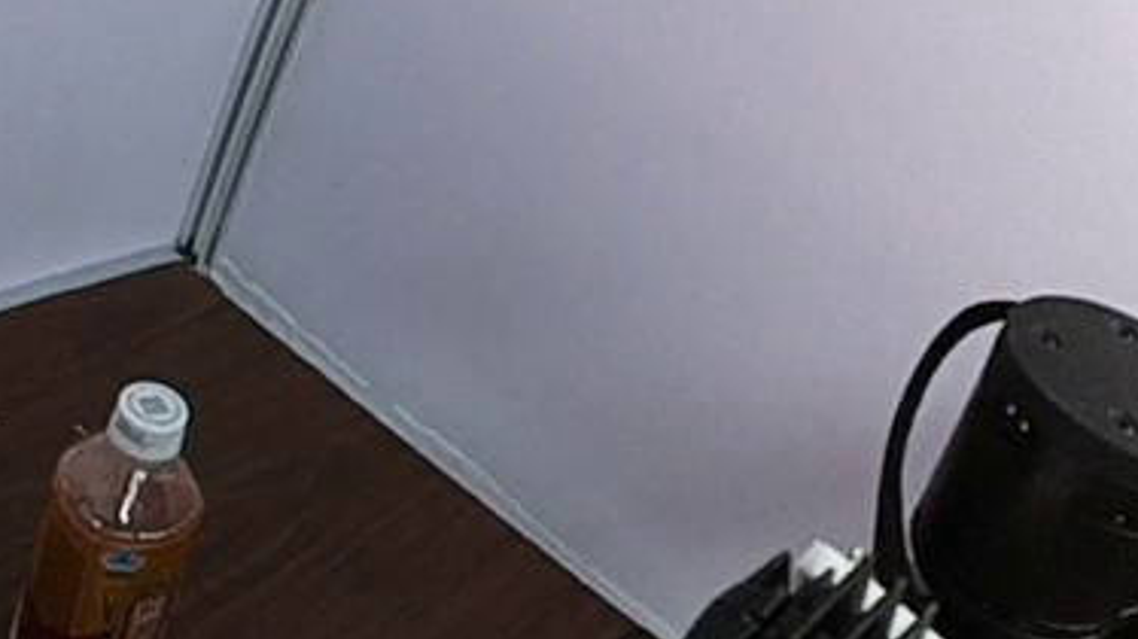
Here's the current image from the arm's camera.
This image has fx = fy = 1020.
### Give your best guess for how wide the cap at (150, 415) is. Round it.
I'd say 3 cm.

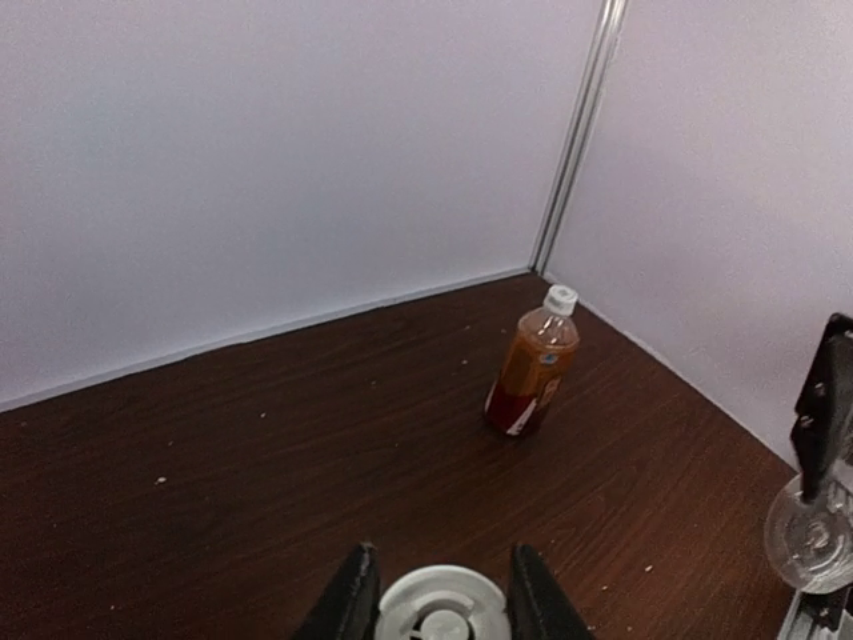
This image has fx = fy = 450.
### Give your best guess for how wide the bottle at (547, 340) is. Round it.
I'd say 7 cm.

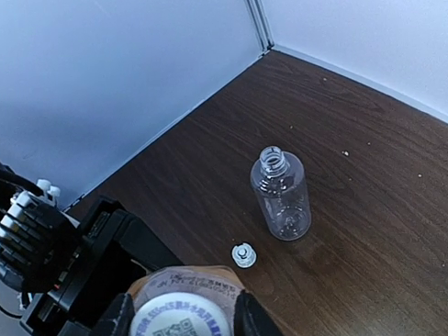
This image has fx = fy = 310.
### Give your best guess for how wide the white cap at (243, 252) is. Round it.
I'd say 3 cm.

